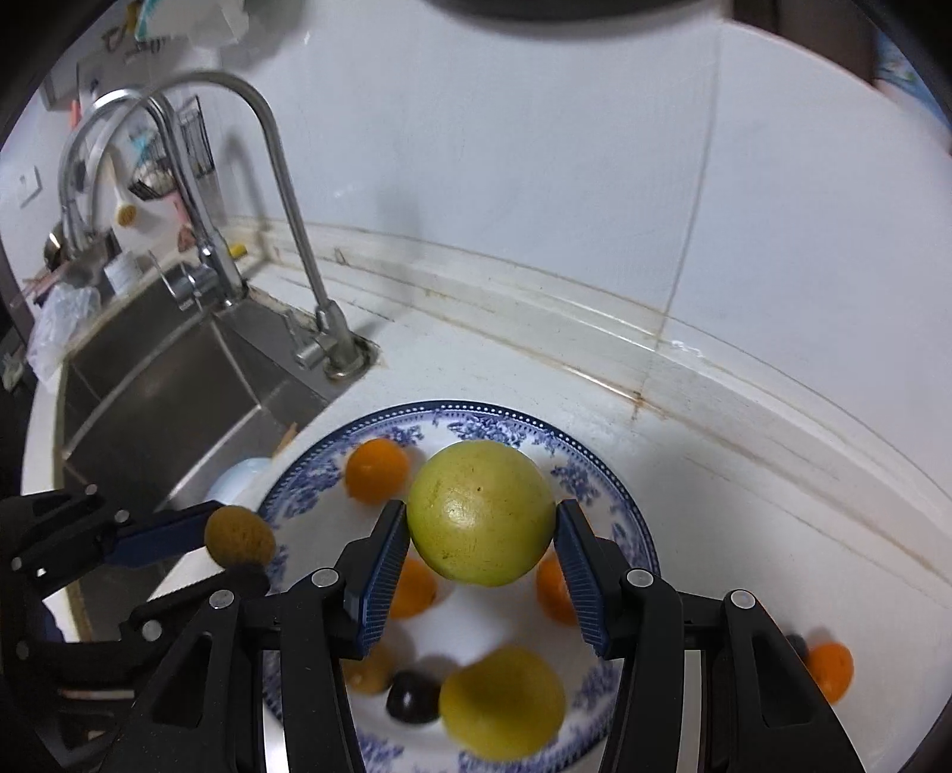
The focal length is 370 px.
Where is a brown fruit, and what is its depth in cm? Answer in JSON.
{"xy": [239, 535], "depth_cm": 10.4}
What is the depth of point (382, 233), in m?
0.297
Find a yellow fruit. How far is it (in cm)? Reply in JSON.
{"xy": [503, 701], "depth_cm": 9.6}
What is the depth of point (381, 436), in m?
0.215
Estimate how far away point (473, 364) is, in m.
0.270
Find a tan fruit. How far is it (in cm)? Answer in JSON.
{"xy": [372, 669], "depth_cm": 12.0}
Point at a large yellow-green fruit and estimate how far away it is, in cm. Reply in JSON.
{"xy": [481, 512], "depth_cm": 10.0}
